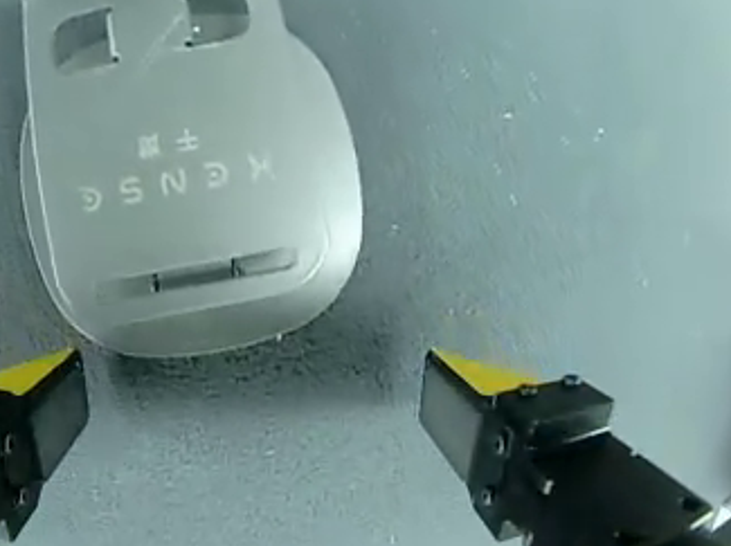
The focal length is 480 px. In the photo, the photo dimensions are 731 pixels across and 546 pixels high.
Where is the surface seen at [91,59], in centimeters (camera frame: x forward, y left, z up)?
(8.3, 5.9, 4.6)

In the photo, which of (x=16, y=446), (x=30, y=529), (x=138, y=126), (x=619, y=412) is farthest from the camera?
(x=619, y=412)

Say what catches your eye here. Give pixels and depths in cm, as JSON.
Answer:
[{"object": "stand", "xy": [181, 169], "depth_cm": 8.8}]

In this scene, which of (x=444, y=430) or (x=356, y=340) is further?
(x=356, y=340)

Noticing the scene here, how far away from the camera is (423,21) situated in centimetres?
11.8

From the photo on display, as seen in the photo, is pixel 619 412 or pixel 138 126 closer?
pixel 138 126

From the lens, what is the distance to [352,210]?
11.9cm

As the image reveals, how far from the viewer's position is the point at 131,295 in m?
0.089

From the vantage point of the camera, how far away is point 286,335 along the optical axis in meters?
0.120

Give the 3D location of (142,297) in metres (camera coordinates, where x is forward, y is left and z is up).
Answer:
(0.090, 0.045, -0.006)

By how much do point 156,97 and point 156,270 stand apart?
0.036 m

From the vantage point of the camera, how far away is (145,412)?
0.373ft

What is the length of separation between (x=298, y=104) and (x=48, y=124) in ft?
0.178

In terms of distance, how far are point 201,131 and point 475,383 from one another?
0.076 metres

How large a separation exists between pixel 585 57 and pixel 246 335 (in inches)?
5.37

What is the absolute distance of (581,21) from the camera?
0.133 meters

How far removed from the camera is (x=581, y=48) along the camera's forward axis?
0.439 feet

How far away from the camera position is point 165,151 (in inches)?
3.42
